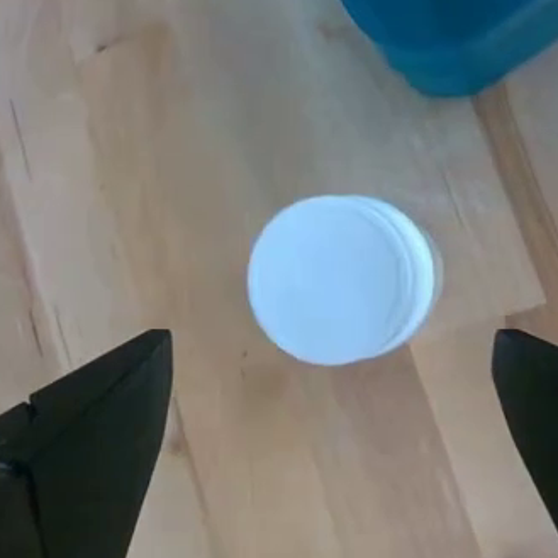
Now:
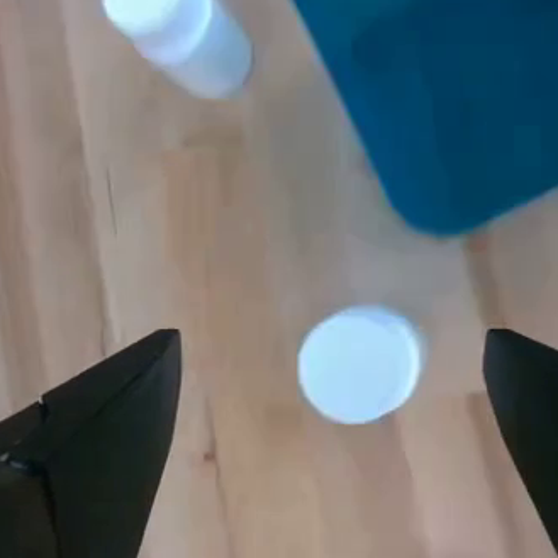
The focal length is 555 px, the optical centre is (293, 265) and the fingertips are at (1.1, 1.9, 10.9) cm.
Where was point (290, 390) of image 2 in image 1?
[261, 339]
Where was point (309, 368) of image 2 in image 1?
[261, 291]
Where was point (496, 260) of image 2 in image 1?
[521, 123]
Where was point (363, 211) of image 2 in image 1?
[340, 87]
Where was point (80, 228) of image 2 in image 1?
out of view
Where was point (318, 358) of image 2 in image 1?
[269, 271]
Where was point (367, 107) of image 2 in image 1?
out of view
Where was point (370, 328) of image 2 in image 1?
[348, 219]
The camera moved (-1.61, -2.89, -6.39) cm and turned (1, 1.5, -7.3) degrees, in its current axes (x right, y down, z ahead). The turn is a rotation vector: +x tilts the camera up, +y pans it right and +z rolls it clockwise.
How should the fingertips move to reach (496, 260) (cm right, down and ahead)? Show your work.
Match in image 1: (521, 123)
Lens distortion: small
With the camera's turn undone = (521, 123) rotated by (-1, -1.5, 7.3) degrees = (519, 163)
Parallax in y = 163 - 260 = -97 px
Pixels from centre = 163 - 265 = -102 px
Depth = (focal length * move down - pixels from centre * move ahead) / parallax = (555 * (-2.89) - (-102) * (-6.39)) / (-97) = (-1603.95 - 651.78) / (-97) = -2255.73 / (-97) = 23.3 cm
Right of the camera = (x - centre x) * depth / focal length = (496 - 293) * 23.3 / 555 = 8.5 cm
Down from the camera = (y - centre y) * depth / focal length = (260 - 265) * 23.3 / 555 = -0.2 cm
Offset = (right, down, depth) - fingertips = (8.5, -0.2, 23.3) - (1.1, 1.9, 10.9) = (7.4, -2.1, 12.4) cm
Between the fingers? no
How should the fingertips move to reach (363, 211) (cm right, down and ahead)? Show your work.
Match in image 1: (340, 87)
Lens distortion: small
With the camera's turn undone = (340, 87) rotated by (-1, -1.5, 7.3) degrees = (347, 104)
Parallax in y = 104 - 211 = -107 px
Pixels from centre = 104 - 265 = -161 px
Depth = (focal length * move down - pixels from centre * move ahead) / parallax = (555 * (-2.89) - (-161) * (-6.39)) / (-107) = (-1603.95 - 1028.79) / (-107) = -2632.74 / (-107) = 24.6 cm
Right of the camera = (x - centre x) * depth / focal length = (363 - 293) * 24.6 / 555 = 3.1 cm
Down from the camera = (y - centre y) * depth / focal length = (211 - 265) * 24.6 / 555 = -2.4 cm
Offset = (right, down, depth) - fingertips = (3.1, -2.4, 24.6) - (1.1, 1.9, 10.9) = (2.0, -4.3, 13.7) cm
Between the fingers? no
